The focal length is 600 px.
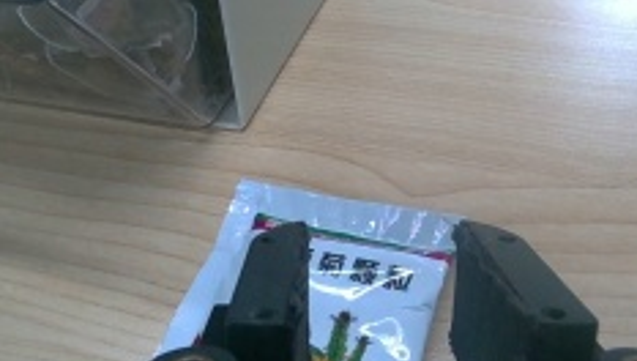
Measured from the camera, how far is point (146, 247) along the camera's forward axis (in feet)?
0.605

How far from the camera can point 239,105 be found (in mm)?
208

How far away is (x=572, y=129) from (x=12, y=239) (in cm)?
18.5

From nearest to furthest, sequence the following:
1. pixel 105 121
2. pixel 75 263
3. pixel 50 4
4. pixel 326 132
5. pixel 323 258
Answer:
pixel 50 4 < pixel 323 258 < pixel 75 263 < pixel 326 132 < pixel 105 121

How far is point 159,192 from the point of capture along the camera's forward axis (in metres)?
0.200

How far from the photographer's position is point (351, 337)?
141 mm

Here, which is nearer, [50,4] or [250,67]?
[50,4]

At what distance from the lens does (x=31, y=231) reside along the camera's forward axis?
19.6cm

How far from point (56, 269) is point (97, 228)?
0.018m

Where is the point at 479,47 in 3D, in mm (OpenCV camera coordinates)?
(61, -49, 227)

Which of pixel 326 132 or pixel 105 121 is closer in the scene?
pixel 326 132

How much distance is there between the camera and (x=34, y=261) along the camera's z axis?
187 mm

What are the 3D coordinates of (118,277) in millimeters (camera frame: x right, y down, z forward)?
(-60, 29, 178)

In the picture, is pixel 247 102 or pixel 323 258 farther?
pixel 247 102

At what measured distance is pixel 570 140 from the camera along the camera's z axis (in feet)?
0.619

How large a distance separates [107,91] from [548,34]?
0.160 meters

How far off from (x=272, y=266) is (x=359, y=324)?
0.063 m

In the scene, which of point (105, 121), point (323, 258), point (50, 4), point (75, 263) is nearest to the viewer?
point (50, 4)

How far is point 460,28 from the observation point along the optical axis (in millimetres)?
237

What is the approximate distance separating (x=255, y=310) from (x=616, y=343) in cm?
10.8

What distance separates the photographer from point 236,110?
0.212m

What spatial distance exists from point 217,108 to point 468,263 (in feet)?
0.448

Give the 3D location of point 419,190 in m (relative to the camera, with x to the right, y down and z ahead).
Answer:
(0.031, 0.003, 0.184)
